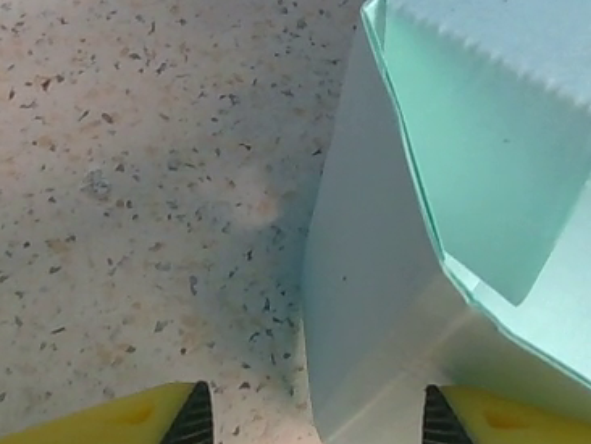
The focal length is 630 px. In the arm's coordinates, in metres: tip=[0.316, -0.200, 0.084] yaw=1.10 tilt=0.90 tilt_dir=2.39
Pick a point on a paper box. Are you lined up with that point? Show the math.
Paper box: at (488, 231)
Spot straight below the gripper: (227, 423)
Offset right in the image ≈ 0.027 m
Offset up in the image ≈ 0.029 m
Image right, in the arm's axes = (cos(yaw), sin(yaw)) = (cos(1.10), sin(1.10)) = (0.454, 0.891)
Image up, in the arm's axes = (-sin(yaw), cos(yaw)) = (-0.891, 0.454)
Move = offset right × image right + offset up × image up = 0.027 × (0.454, 0.891) + 0.029 × (-0.891, 0.454) = (-0.014, 0.037) m
Goal = tip + move = (0.316, -0.200) + (-0.014, 0.037) = (0.302, -0.163) m
Length of the move = √((-0.014)² + 0.037²) = 0.040 m
Lined up (within 0.02 m)? 0.040 ≥ 0.02, so no
